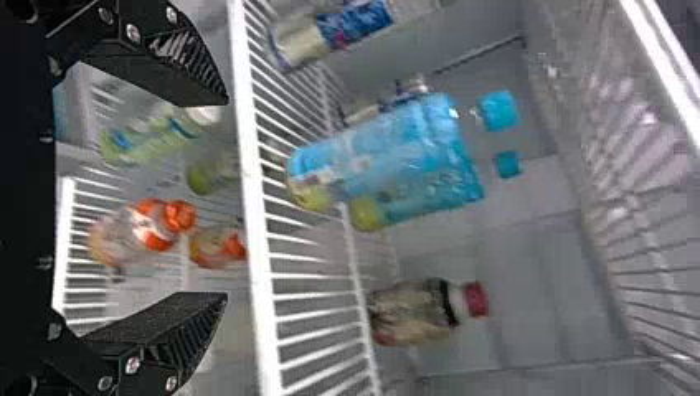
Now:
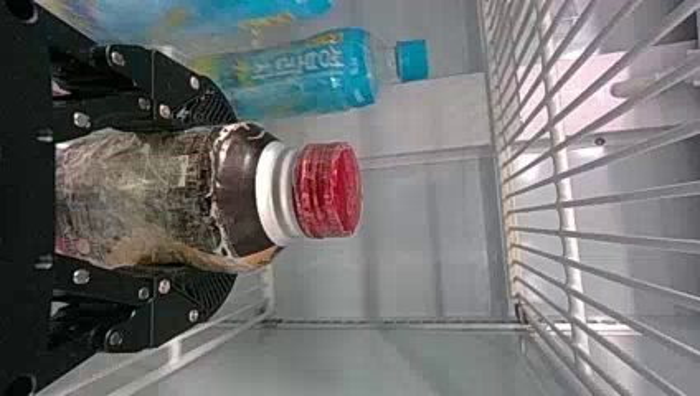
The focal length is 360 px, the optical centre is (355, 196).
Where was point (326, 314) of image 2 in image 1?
[465, 369]
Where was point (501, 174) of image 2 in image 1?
[592, 230]
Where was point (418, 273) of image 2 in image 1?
[540, 323]
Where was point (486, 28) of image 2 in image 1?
[551, 122]
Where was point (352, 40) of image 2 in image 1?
[464, 161]
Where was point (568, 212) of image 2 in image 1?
[654, 255]
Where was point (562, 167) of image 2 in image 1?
[639, 225]
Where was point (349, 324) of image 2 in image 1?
[490, 373]
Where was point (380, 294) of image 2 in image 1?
[510, 346]
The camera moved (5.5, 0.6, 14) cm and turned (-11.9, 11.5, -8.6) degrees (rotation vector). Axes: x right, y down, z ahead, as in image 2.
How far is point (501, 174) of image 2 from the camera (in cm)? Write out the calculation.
Match in image 1: (592, 230)
Lens distortion: small
With the camera's turn undone = (592, 230) rotated by (11.9, -11.5, 8.6) degrees = (497, 182)
Parallax in y = 182 - 174 = 8 px, too small to triangulate
Depth by eye: about 38.0 cm
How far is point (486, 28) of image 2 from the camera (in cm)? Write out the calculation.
Match in image 1: (551, 122)
Lens distortion: small
With the camera's turn undone = (551, 122) rotated by (11.9, -11.5, 8.6) degrees = (487, 75)
Parallax in y = 75 - 28 = 47 px
Pixels from centre = 75 - 196 = -121 px
Depth = (focal length * move down - pixels from centre * move ahead) / parallax = (360 * 0.6 - (-121) * 14) / 47 = (216 - (-1694)) / 47 = 1910 / 47 = 40.6 cm
